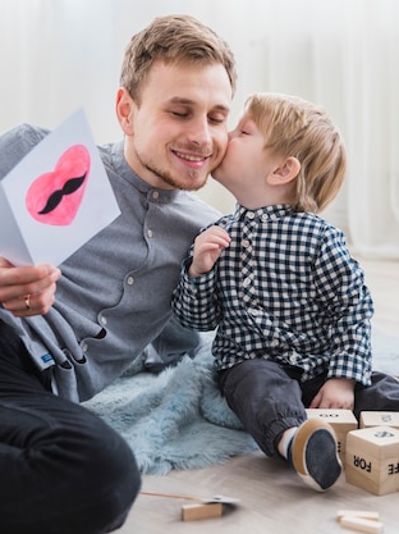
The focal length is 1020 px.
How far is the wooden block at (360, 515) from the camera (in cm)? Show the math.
Edge pixels: (336, 515), (379, 515)
Real size ~ 5.1 cm
Size in the image = 379 - 336 = 43 px
Depth = focal length * real size / size in the image = 1020 * 5.1 / 43 = 121.0 cm
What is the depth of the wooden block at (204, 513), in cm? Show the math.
Edge pixels: (180, 513), (223, 509)
Real size ~ 5.1 cm
Size in the image = sqrt((223 - 180)**2 + (513 - 509)**2) = 43 px
Depth = focal length * real size / size in the image = 1020 * 5.1 / 43 = 121.0 cm
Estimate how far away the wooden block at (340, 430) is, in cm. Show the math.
Edge pixels: (306, 409), (344, 461)
Real size ~ 8.9 cm
Size in the image = sqrt((344 - 306)**2 + (461 - 409)**2) = 64 px
Depth = focal length * real size / size in the image = 1020 * 8.9 / 64 = 141.8 cm
